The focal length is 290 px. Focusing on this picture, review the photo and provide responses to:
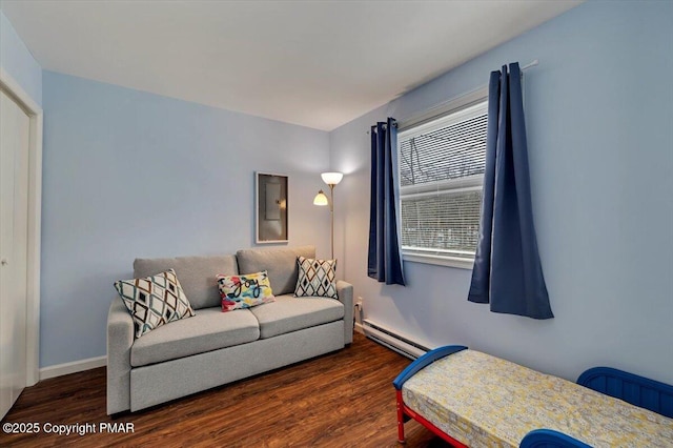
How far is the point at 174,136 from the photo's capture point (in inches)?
115

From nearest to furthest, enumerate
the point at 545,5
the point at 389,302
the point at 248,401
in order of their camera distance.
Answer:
the point at 545,5 → the point at 248,401 → the point at 389,302

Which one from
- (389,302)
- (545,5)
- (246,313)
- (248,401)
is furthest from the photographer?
(389,302)

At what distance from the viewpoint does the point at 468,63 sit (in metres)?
2.27

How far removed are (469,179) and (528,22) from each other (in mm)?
1033

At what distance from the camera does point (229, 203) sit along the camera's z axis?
321 cm

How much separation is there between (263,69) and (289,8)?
29.2 inches

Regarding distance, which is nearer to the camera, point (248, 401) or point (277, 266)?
point (248, 401)

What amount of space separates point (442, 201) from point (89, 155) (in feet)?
10.1

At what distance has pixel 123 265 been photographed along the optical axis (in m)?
2.66

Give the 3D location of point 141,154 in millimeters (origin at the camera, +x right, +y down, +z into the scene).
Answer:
(-1832, -657, 2756)

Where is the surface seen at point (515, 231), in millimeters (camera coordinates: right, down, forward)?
(1158, 51, 1895)

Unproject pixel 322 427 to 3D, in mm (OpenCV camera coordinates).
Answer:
(-87, 1247, 1798)

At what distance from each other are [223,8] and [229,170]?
68.1 inches

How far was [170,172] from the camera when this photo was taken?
2.89m

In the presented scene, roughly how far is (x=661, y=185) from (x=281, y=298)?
280 cm

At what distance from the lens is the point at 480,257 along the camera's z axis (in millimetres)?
2043

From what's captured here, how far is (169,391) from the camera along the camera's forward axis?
2002 mm

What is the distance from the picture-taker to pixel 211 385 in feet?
7.09

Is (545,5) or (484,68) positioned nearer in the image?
(545,5)

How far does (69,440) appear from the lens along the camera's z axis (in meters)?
1.70

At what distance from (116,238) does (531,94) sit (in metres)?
3.47

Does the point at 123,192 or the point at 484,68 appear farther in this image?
the point at 123,192
